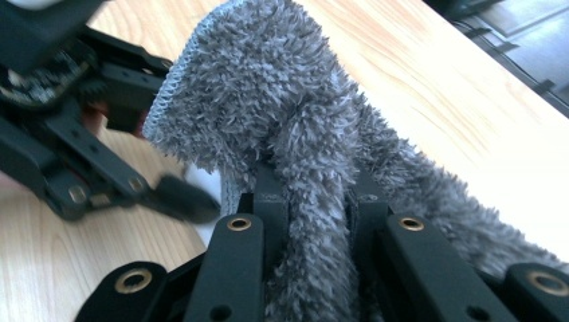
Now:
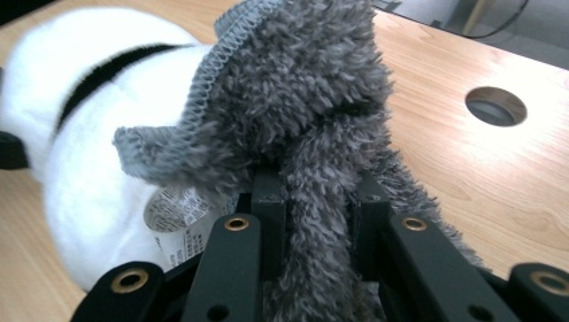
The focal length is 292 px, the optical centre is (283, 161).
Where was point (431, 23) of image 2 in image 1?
[542, 81]
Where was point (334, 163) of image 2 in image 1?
moved
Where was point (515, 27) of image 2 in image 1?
out of view
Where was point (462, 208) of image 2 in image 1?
out of view
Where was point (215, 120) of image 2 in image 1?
moved
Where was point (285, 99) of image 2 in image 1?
moved
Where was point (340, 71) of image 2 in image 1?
moved
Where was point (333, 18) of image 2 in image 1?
moved
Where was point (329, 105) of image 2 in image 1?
moved
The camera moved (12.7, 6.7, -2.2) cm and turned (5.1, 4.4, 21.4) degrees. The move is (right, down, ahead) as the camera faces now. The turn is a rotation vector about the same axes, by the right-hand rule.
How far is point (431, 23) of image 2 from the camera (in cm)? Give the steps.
Match in image 1: (542, 81)
Lens distortion: small
With the camera's turn undone = (542, 81) rotated by (-5.1, -4.4, -21.4) degrees = (460, 35)
Disparity in x = 460 - 431 = 29 px
Pixels from centre = 460 - 283 = 177 px
Depth = (focal length * move right - pixels from centre * move ahead) / disparity = (292 * 12.7 - 177 * (-2.2)) / 29 = (3708.4 - (-389.4)) / 29 = 4097.8 / 29 = 141.3 cm
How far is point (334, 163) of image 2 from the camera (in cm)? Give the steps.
Match in image 1: it moved, so can't triangulate
Depth ≈ 8.3 cm
